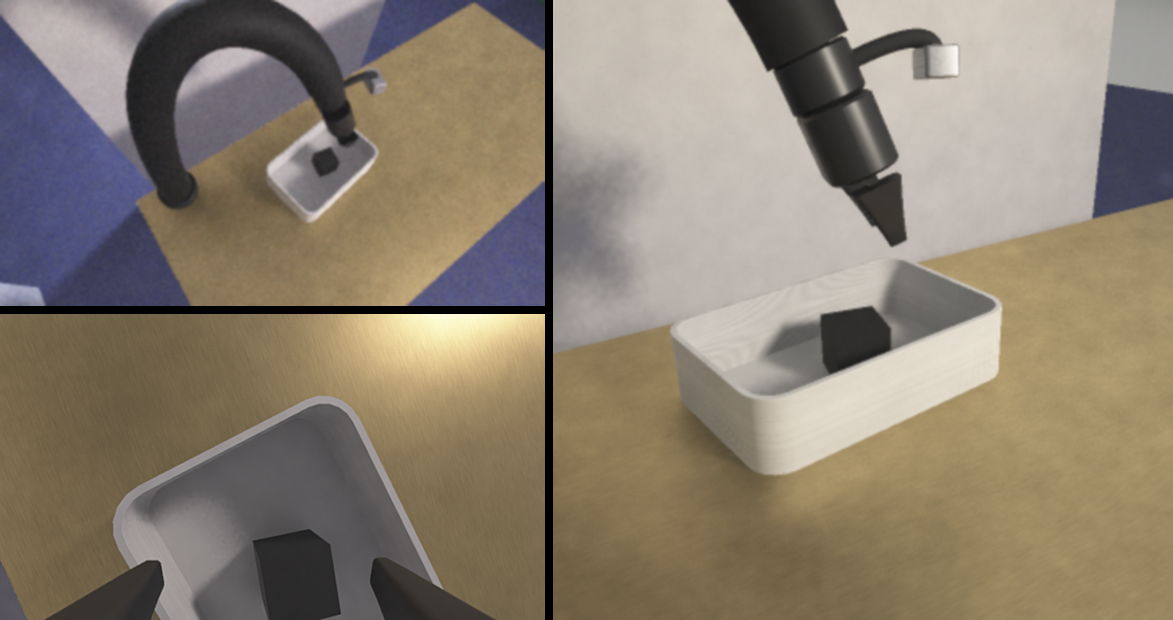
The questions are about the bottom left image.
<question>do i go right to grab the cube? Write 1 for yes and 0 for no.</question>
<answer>1</answer>
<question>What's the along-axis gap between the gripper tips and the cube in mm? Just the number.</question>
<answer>50</answer>
